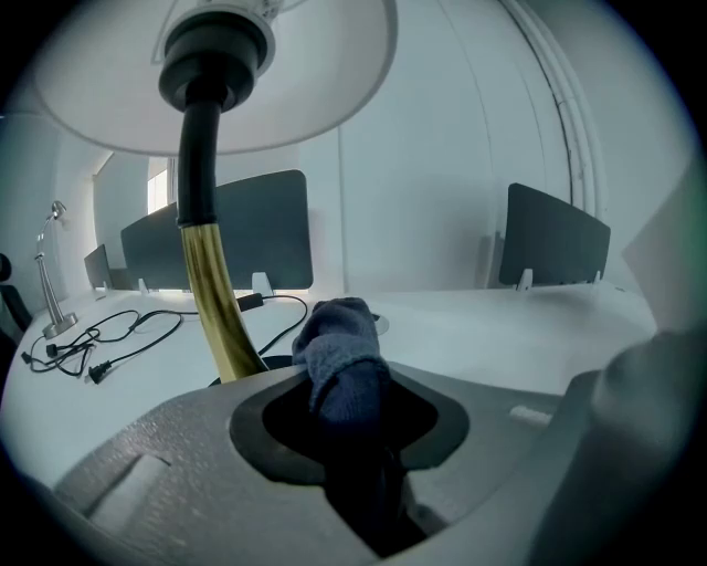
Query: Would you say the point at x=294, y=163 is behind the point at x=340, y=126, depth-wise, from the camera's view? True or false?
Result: true
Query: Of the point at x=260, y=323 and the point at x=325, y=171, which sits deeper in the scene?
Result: the point at x=325, y=171
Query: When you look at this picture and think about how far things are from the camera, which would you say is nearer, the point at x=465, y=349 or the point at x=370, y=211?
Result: the point at x=465, y=349
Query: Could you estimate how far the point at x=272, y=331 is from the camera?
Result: 231 mm
